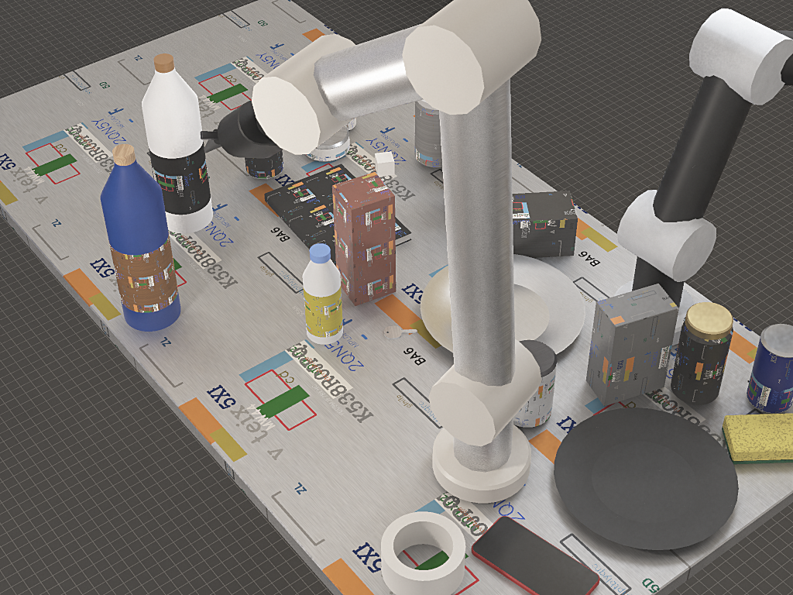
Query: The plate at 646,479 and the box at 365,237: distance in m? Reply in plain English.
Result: The plate at 646,479 and the box at 365,237 are 0.54 meters apart.
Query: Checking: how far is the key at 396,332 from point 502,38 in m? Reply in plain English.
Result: A straight line from the key at 396,332 to point 502,38 would be 0.74 meters long.
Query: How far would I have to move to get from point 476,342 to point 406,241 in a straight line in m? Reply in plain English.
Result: A string stretched from point 476,342 to point 406,241 would measure 0.59 meters.
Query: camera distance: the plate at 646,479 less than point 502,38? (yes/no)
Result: no
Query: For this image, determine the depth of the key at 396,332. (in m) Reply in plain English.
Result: The key at 396,332 is at a depth of 2.03 meters.
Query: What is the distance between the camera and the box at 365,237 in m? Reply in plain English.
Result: Along the camera's viewing axis, the box at 365,237 is 1.99 meters out.
